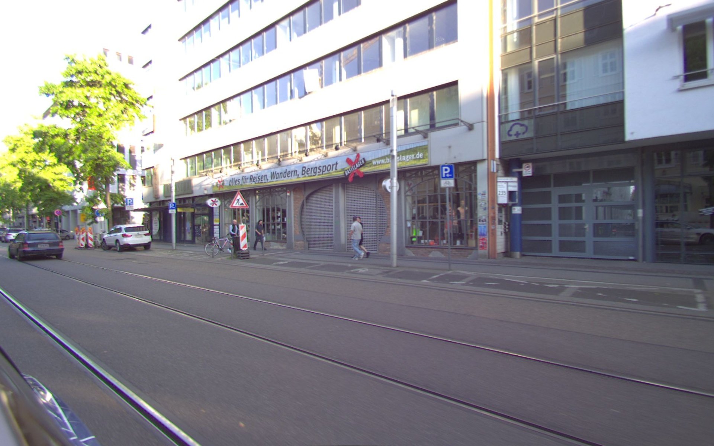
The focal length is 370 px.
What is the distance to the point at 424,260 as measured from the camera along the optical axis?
14.3m

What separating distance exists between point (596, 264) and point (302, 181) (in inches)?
528

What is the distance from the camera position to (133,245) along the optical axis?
24.1m

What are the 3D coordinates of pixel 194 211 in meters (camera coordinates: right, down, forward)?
(-12.04, -0.79, 28.40)

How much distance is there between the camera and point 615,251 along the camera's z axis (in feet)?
40.0

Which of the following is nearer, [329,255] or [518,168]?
[518,168]

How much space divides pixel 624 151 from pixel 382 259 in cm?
894

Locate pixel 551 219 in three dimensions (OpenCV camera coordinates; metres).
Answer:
(7.23, -0.06, 13.42)

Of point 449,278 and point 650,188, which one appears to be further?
point 650,188

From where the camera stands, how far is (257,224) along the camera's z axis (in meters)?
21.3

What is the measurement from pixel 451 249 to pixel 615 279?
20.5ft

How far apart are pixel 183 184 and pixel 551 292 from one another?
2709 centimetres

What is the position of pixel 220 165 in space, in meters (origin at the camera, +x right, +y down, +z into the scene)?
(-9.26, -3.83, 26.23)

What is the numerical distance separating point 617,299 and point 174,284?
396 inches

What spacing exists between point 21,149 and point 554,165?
5083cm

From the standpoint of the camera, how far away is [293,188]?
21008 mm

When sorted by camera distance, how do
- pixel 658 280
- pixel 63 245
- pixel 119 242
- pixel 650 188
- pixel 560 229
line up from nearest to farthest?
pixel 658 280 → pixel 650 188 → pixel 560 229 → pixel 63 245 → pixel 119 242

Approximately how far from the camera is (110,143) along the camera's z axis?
97.3 ft

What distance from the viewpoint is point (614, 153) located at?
39.7 feet

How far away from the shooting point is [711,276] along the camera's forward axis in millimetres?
8872

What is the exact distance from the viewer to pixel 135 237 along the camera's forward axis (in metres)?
24.3

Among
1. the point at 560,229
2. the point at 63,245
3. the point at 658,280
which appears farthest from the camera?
the point at 63,245

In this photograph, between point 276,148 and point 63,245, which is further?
point 276,148
